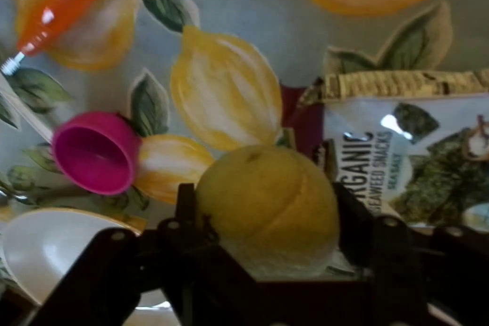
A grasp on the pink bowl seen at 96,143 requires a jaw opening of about 6 centimeters.
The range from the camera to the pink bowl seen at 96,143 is 25 centimeters.
